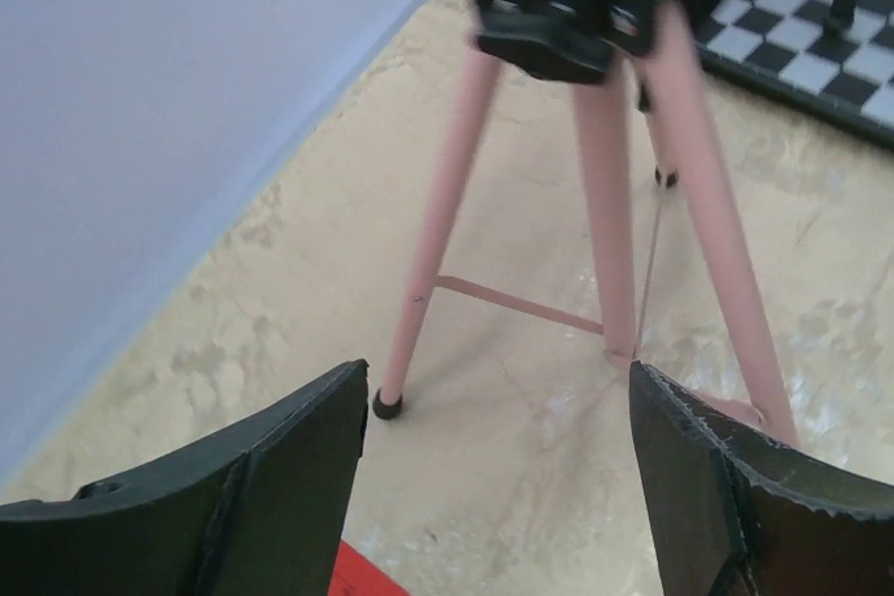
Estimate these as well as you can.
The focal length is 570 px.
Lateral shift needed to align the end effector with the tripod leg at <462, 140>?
1.5 centimetres to the left
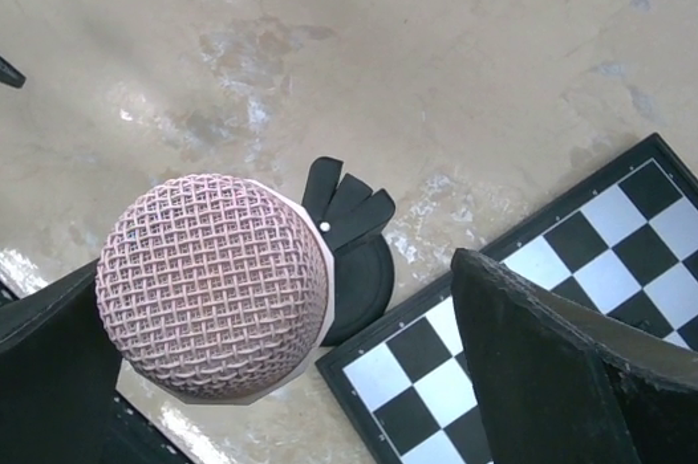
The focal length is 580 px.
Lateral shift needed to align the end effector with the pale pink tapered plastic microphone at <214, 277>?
1.4 centimetres to the left
